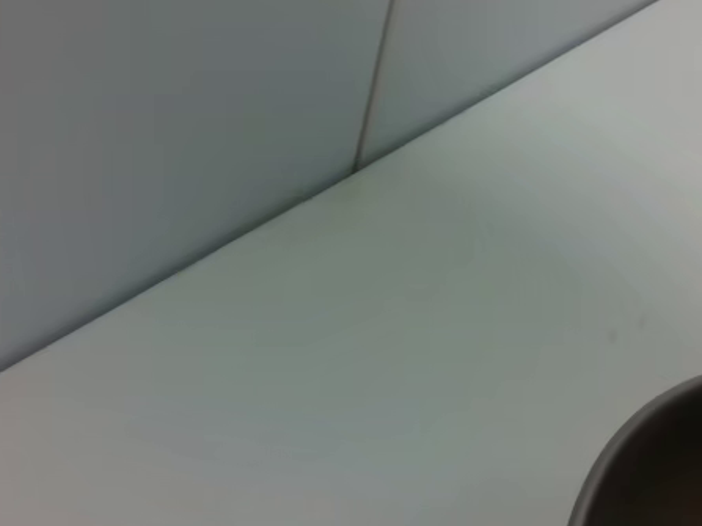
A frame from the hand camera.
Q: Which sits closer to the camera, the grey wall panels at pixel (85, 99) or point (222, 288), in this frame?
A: Looking at the grey wall panels at pixel (85, 99) and point (222, 288), the camera sits closer to the grey wall panels at pixel (85, 99).
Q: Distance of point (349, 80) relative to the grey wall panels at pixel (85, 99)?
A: The actual distance between the grey wall panels at pixel (85, 99) and point (349, 80) is close to 14.0 cm.
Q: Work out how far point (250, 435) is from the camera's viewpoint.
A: Point (250, 435) is at a depth of 33.3 cm.
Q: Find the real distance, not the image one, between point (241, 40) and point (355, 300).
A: Straight-line distance, point (241, 40) to point (355, 300): 11.7 cm.
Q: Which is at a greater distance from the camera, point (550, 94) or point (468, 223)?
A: Between point (550, 94) and point (468, 223), the one lying at greater depth is point (550, 94).
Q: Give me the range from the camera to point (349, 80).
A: The image puts point (349, 80) at a depth of 40.1 cm.
